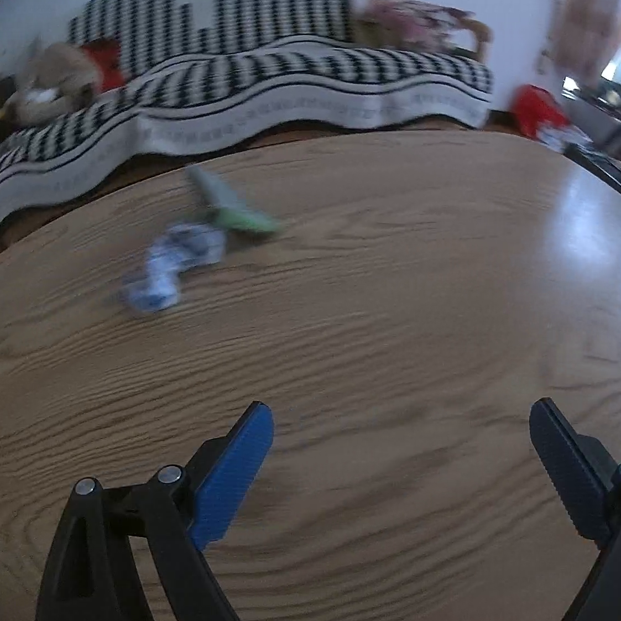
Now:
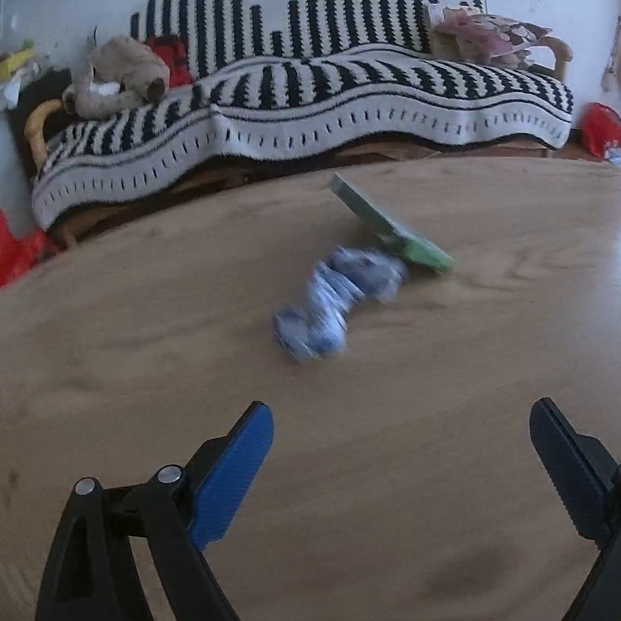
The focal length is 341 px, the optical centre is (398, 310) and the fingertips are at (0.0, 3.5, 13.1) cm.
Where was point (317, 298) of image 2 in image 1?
[150, 265]
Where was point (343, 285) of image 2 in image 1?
[177, 253]
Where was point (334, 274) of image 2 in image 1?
[172, 245]
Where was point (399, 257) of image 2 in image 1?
[220, 226]
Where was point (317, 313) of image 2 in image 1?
[149, 275]
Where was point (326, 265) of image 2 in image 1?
[169, 238]
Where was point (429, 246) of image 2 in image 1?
[251, 215]
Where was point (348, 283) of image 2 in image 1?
[182, 251]
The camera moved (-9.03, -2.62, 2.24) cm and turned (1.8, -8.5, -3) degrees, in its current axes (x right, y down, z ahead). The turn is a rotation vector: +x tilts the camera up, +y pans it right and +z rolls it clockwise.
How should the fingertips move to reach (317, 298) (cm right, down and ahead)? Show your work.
In image 1: (150, 265)
Lens distortion: too large to triangulate
Depth ≈ 18.5 cm
Right of the camera = (x - centre x) × depth / focal length = (317 - 398) × 18.5 / 341 = -4.4 cm
Down from the camera = (y - centre y) × depth / focal length = (298 - 310) × 18.5 / 341 = -0.7 cm
Offset = (right, down, depth) - fingertips = (-4.4, -0.7, 18.5) - (0.0, 3.5, 13.1) = (-4.4, -4.2, 5.4) cm
Is that point where the fingertips would close? no
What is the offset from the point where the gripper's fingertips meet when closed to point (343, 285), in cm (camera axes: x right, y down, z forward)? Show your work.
In image 1: (177, 253)
Lens distortion: too large to triangulate
Depth ≈ 20.2 cm
Right of the camera = (x - centre x) × depth / focal length = (343 - 398) × 20.2 / 341 = -3.3 cm
Down from the camera = (y - centre y) × depth / focal length = (285 - 310) × 20.2 / 341 = -1.5 cm
Offset = (right, down, depth) - fingertips = (-3.3, -1.5, 20.2) - (0.0, 3.5, 13.1) = (-3.3, -5.0, 7.1) cm
Is that point where the fingertips would close? no
